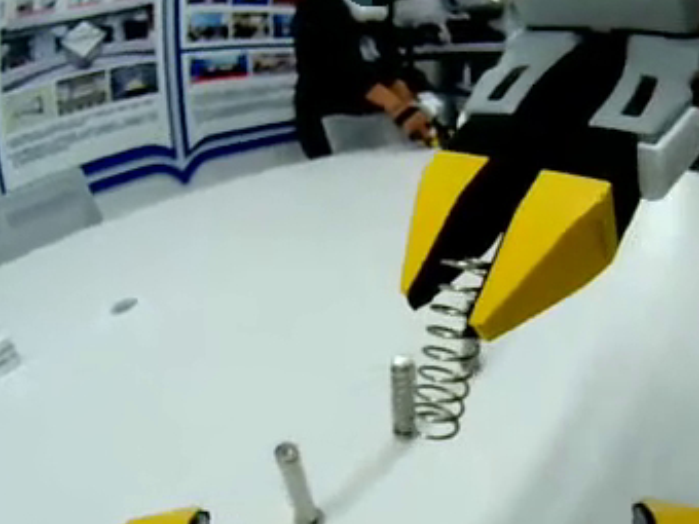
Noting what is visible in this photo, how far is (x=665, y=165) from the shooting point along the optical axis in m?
0.096

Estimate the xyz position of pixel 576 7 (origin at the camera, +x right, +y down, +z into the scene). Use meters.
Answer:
(0.080, -0.100, 0.128)

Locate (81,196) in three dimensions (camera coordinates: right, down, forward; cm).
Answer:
(-73.2, -19.4, 101.4)

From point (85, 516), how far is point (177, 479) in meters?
0.074

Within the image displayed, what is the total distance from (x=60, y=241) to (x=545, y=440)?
3.431 ft

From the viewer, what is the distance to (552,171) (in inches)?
4.10

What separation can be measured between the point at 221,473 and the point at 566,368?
0.267 meters

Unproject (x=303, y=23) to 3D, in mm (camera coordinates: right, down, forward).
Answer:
(-187, -840, 1368)

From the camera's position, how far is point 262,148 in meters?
2.513

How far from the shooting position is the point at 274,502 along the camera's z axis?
222 millimetres

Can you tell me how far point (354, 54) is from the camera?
141.4 centimetres

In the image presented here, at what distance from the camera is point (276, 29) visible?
7.708ft

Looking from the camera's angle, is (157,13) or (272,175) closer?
(272,175)

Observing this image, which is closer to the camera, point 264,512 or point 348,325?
point 264,512

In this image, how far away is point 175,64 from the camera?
1996mm

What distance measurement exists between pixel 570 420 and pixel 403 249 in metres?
0.354

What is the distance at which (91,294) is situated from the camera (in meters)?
0.539

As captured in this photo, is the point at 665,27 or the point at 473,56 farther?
the point at 473,56

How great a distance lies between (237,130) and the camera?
7.759 feet

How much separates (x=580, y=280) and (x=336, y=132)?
58.74 inches

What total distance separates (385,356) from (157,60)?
2190 millimetres

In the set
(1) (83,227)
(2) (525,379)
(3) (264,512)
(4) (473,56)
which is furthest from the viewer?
(4) (473,56)

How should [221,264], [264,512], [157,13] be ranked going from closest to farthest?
[264,512] < [221,264] < [157,13]
